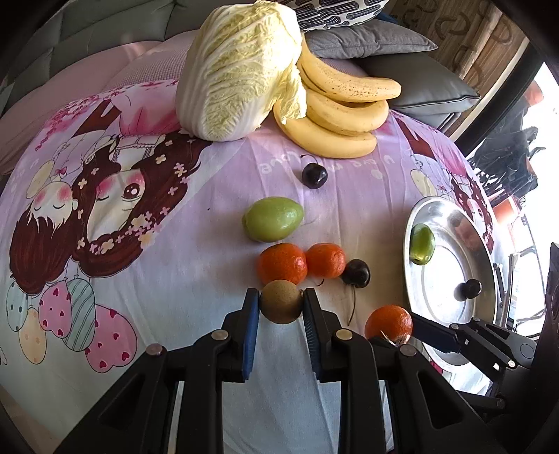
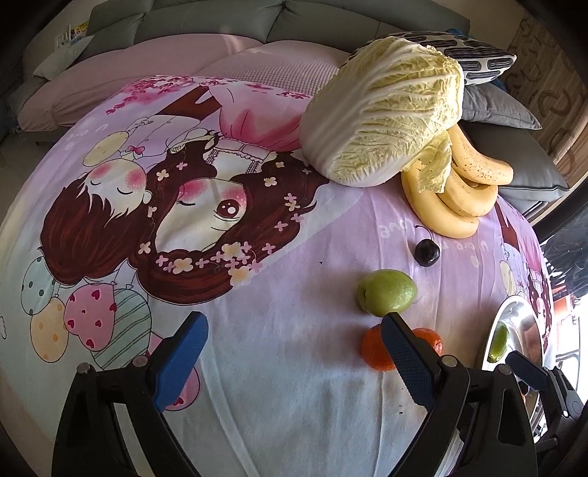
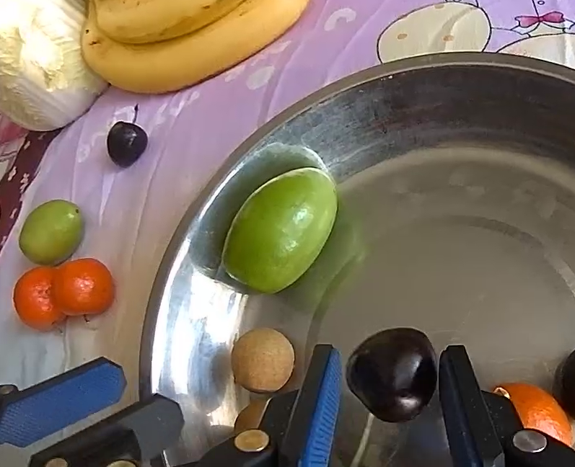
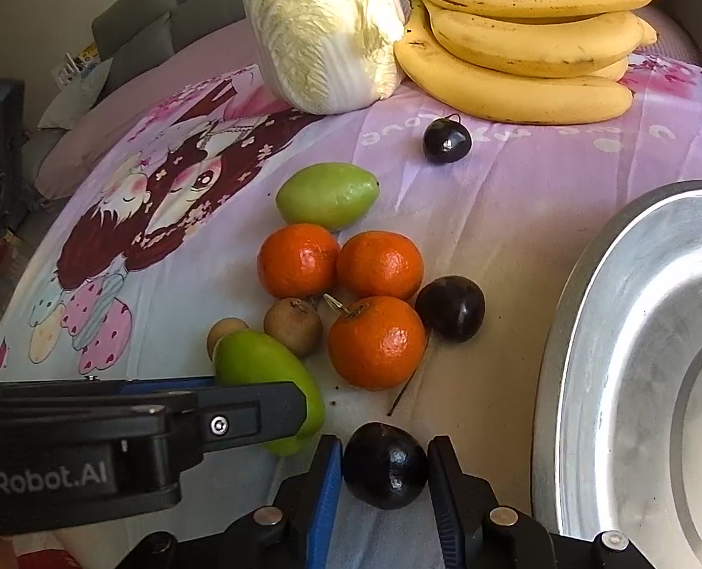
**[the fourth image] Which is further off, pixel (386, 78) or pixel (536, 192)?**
Pixel (386, 78).

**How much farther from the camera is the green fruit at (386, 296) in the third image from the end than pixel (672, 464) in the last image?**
7 cm.

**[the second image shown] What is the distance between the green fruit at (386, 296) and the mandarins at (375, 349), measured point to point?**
Around 4 cm.

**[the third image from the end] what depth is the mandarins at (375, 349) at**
Around 14 cm.

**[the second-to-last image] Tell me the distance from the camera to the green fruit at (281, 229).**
Around 17 cm.

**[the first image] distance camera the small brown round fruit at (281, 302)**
Around 11 cm.

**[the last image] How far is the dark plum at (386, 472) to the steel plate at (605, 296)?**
Around 10 cm.

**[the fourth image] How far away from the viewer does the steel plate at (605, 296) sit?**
Around 11 cm.

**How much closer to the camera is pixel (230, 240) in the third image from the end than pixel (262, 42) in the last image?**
4 cm.

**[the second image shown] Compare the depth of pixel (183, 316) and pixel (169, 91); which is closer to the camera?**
Pixel (183, 316).

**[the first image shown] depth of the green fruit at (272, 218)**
Around 17 cm.

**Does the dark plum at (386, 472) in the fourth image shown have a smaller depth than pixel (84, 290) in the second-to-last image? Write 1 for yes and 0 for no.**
1

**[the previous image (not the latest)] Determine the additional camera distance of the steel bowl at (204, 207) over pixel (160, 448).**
Around 6 cm.

